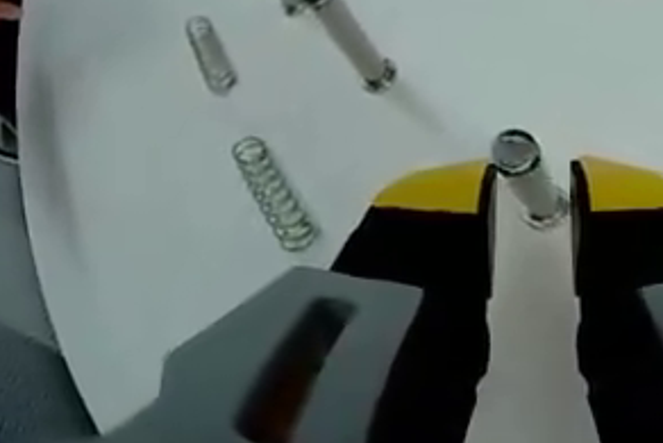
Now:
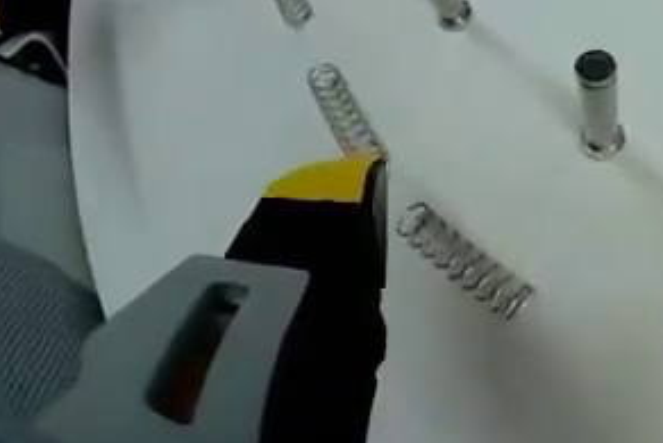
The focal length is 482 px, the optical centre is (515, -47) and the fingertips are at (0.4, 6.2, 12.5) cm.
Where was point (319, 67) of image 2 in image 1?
[244, 140]
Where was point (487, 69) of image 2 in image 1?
[414, 134]
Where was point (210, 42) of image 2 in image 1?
[140, 115]
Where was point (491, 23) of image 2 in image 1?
[414, 83]
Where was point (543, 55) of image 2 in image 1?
[473, 115]
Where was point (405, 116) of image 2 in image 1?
[333, 188]
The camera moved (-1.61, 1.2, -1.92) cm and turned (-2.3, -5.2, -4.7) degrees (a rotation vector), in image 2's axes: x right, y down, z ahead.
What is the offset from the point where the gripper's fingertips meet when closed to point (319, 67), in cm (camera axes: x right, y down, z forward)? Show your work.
Same point in image 1: (244, 140)
Lens distortion: too large to triangulate
Depth by eye ≈ 21.5 cm
Right of the camera ≈ -9.5 cm
Down from the camera ≈ 5.5 cm
Offset = (right, down, depth) - fingertips = (-9.5, 5.5, 21.5) - (0.4, 6.2, 12.5) = (-9.9, -0.7, 9.0) cm
Would the fingertips close on that exact spot? no
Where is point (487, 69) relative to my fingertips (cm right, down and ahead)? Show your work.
Same point in image 1: (414, 134)
Lens distortion: too large to triangulate
Depth by eye ≈ 20.1 cm
Right of the camera = (x - centre x) · depth / focal length = (487 - 515) · 20.1 / 482 = -1.2 cm
Down from the camera = (y - centre y) · depth / focal length = (69 - (-47)) · 20.1 / 482 = 4.8 cm
Offset = (right, down, depth) - fingertips = (-1.2, 4.8, 20.1) - (0.4, 6.2, 12.5) = (-1.6, -1.4, 7.6) cm
Would the fingertips close on that exact spot? no
